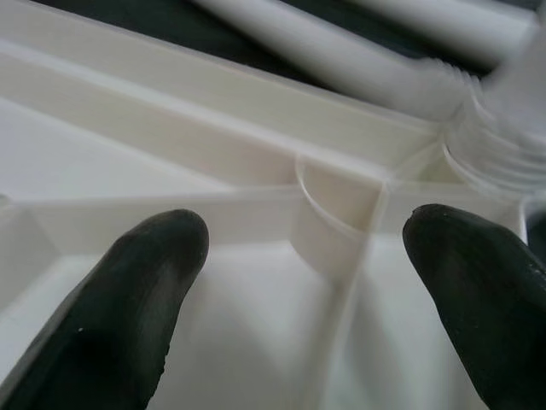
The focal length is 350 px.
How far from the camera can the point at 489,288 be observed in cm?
6.7

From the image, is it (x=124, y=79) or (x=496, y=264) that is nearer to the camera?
(x=496, y=264)

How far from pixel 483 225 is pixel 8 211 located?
0.166 m

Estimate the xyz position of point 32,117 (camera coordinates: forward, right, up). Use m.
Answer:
(0.221, -0.157, 0.057)

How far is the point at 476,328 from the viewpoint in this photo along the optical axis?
0.071 metres

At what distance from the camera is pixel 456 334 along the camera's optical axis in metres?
0.077

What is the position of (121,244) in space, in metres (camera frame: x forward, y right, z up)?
(0.073, -0.033, -0.008)

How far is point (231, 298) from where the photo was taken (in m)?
0.145

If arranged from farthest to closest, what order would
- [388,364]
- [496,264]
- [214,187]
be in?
[214,187] > [388,364] > [496,264]

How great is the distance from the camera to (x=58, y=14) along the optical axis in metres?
0.188

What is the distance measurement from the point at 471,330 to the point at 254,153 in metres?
0.132

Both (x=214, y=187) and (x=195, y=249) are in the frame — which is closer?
(x=195, y=249)

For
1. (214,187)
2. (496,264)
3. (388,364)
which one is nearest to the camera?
(496,264)

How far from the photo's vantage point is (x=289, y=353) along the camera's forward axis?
13.0cm

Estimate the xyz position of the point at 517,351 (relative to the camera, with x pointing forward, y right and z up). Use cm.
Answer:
(6.0, 4.2, -2.5)

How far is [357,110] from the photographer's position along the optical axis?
16.6 centimetres

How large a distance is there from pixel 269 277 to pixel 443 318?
8.5 cm

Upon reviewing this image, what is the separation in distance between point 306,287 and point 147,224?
8.8 centimetres

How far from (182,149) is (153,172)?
21 millimetres

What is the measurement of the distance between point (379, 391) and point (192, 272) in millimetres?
80

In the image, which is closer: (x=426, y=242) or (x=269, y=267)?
(x=426, y=242)

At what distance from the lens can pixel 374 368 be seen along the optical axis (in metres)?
0.125

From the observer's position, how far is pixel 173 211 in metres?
0.096
